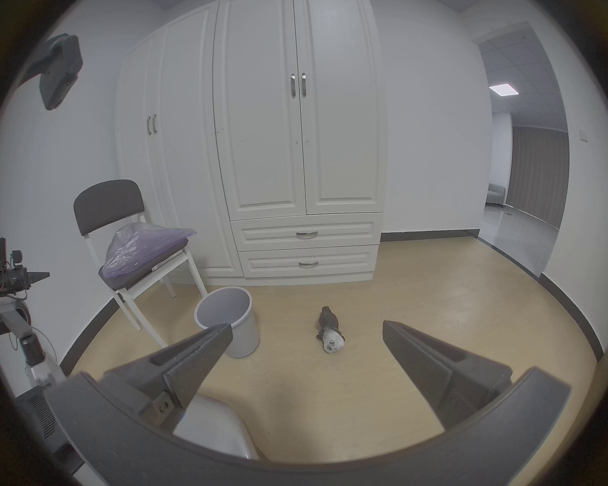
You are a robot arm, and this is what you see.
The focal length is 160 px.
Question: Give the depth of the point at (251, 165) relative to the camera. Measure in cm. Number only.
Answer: 69.5

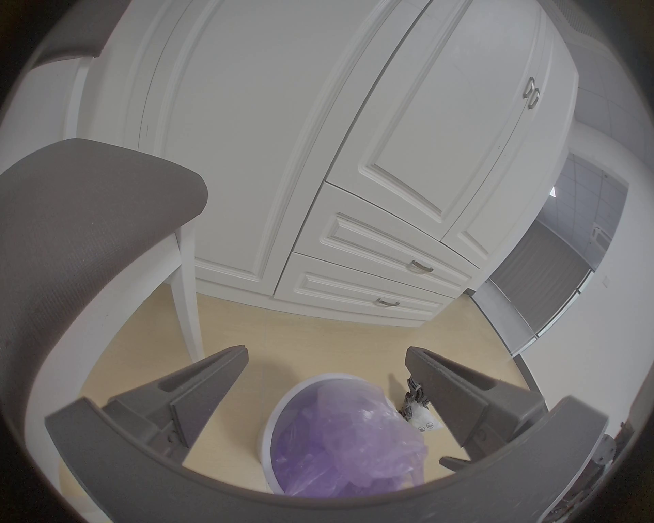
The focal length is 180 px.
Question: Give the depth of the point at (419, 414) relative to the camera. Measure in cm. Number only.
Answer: 41.0

